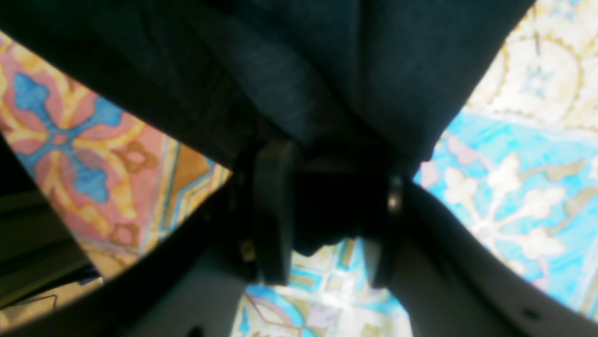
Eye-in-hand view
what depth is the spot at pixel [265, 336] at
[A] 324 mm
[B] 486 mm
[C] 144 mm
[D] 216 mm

[C] 144 mm

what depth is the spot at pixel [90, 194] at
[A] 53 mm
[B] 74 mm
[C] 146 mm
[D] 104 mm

[C] 146 mm

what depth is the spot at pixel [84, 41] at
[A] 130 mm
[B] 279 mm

[A] 130 mm

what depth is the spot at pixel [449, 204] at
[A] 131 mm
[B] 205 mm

[A] 131 mm

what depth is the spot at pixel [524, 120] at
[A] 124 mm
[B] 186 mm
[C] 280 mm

[A] 124 mm

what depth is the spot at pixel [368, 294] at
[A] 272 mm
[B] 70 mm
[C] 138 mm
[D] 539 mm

[C] 138 mm

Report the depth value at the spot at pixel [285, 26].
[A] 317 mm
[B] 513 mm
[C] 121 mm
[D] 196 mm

[C] 121 mm

